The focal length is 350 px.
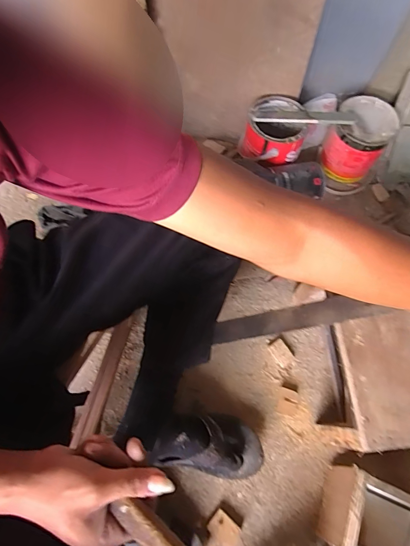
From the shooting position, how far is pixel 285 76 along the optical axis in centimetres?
84.5

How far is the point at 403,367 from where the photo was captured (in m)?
0.56

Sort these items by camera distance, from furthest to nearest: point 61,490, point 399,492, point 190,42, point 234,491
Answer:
point 190,42
point 234,491
point 399,492
point 61,490

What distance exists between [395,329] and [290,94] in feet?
2.06

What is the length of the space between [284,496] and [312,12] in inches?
38.55

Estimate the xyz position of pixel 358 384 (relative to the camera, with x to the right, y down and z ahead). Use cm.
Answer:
(24.4, 17.8, 54.8)

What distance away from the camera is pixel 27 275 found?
46.7cm

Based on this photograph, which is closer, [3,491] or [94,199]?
[94,199]

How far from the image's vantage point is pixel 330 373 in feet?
2.48

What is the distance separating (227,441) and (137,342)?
0.29m

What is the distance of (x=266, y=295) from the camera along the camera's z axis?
2.691ft

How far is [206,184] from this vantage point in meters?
0.25

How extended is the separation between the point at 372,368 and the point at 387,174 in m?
0.62

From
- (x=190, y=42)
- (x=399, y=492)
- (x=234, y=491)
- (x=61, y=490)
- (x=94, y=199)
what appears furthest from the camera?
(x=190, y=42)

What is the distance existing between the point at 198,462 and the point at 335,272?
472 mm

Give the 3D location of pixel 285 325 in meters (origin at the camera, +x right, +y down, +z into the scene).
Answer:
(0.134, 0.088, 0.574)

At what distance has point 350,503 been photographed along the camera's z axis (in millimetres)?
573

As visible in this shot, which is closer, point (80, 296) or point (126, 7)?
point (80, 296)

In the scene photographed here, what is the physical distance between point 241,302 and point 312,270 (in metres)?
0.51

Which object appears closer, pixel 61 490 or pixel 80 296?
pixel 61 490

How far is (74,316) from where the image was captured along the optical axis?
0.48 m

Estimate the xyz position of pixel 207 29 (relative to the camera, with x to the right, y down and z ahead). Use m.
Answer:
(0.005, -0.547, 0.776)

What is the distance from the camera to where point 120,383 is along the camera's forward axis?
764 mm
